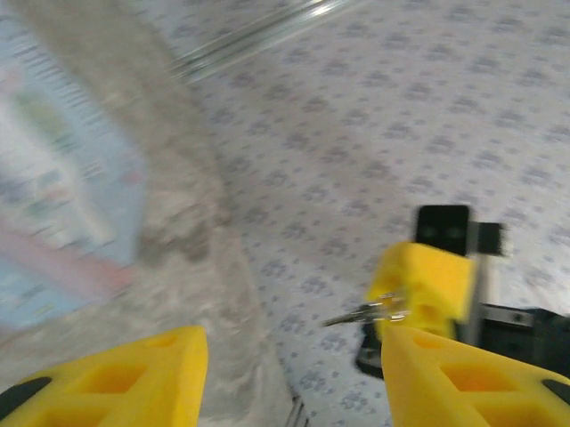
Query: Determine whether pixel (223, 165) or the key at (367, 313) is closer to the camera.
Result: key at (367, 313)
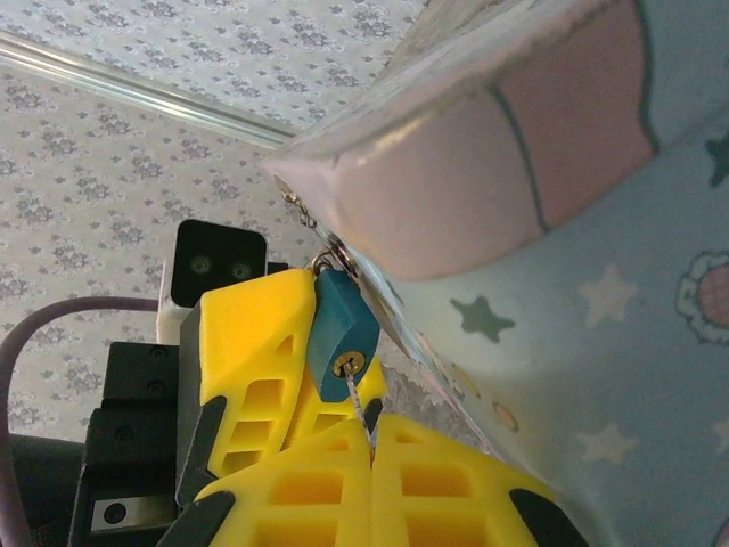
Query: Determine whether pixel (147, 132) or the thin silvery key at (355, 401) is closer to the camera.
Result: thin silvery key at (355, 401)
